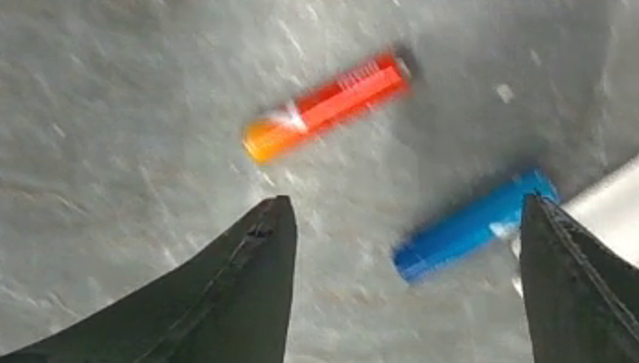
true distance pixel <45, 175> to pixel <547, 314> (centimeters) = 15.3
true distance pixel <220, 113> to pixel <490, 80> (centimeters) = 6.8
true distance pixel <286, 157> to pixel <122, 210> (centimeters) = 4.9
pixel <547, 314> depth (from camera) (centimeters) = 11.5
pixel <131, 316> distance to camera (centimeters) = 9.4
